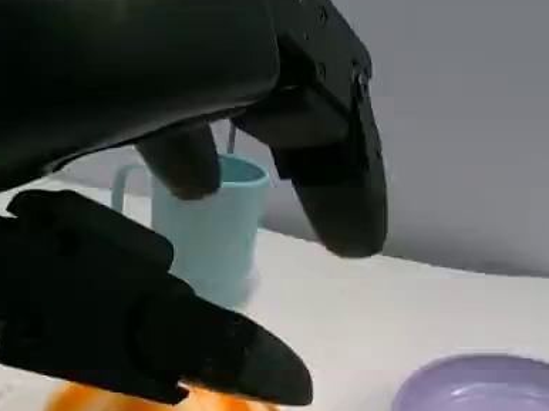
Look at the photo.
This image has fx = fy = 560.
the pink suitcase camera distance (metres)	No pink suitcase in view
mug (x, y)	(211, 226)
